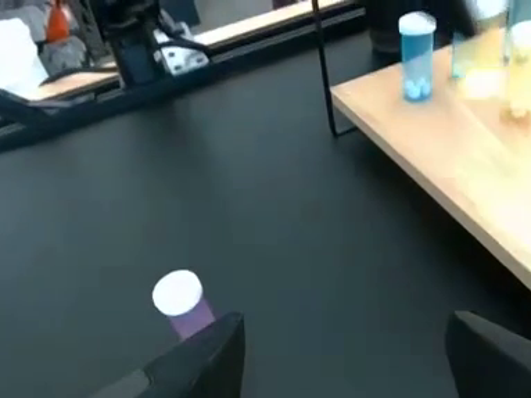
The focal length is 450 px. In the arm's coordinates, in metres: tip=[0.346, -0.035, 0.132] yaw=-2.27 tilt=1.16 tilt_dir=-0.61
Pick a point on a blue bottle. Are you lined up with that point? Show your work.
Blue bottle: pixel (416, 56)
Where the gripper would land if lowered straight down: below the picture
Error right in the picture ≈ 0.068 m
Error up in the picture ≈ 0.284 m
Picture right, in the arm's axes = (cos(yaw), sin(yaw)) = (cos(-2.27), sin(-2.27)) = (-0.644, -0.765)
Picture up, in the arm's axes = (-sin(yaw), cos(yaw)) = (0.765, -0.644)
Move = error right · picture right + error up · picture up = 0.068 · (-0.644, -0.765) + 0.284 · (0.765, -0.644) = (0.173, -0.235) m
Goal = tip + move = (0.346, -0.035) + (0.173, -0.235) = (0.519, -0.270) m
Length of the move = √(0.173² + (-0.235)²) = 0.292 m
Lined up (within 0.02 m)? 0.292 ≥ 0.02, so no
